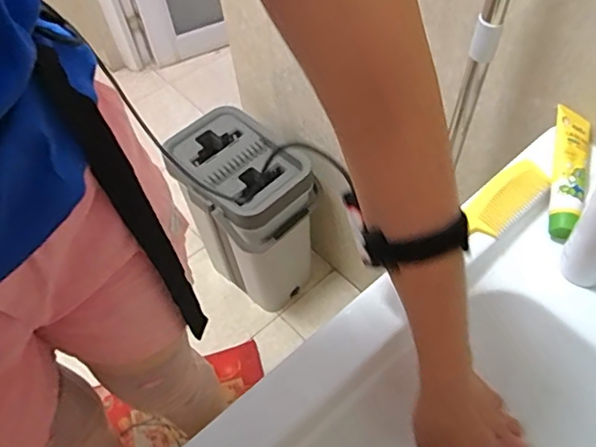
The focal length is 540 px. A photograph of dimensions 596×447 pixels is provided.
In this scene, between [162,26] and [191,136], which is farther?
[162,26]

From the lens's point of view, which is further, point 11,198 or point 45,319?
point 45,319

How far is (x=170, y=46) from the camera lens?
175.3 cm

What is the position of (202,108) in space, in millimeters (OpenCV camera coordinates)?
(-274, -345, 1759)

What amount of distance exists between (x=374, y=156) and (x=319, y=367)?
211 millimetres

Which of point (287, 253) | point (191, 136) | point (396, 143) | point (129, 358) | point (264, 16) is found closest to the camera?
point (396, 143)

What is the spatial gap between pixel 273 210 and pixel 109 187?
603 millimetres

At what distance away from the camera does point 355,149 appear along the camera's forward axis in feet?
1.150

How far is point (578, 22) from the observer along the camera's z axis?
1.724 ft

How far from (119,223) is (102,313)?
11.9 cm

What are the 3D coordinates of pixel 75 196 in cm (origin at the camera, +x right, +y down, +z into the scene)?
(-16.4, -1.8, 44.9)

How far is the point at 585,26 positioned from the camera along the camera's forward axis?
20.51 inches

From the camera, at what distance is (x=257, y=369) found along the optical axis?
1.257m

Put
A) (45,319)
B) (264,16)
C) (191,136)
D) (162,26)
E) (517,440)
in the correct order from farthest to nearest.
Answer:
(162,26) > (191,136) > (264,16) > (45,319) > (517,440)

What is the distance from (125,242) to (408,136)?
30.5cm

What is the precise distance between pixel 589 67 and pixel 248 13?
0.642m

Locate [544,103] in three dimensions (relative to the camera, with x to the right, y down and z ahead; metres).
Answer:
(0.288, -0.141, 0.610)

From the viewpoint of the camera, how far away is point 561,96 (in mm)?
587

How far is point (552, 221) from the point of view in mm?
532

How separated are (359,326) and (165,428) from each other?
2.796 feet

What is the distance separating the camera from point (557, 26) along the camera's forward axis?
0.546 m

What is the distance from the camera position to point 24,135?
40.3cm

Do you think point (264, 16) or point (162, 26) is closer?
point (264, 16)
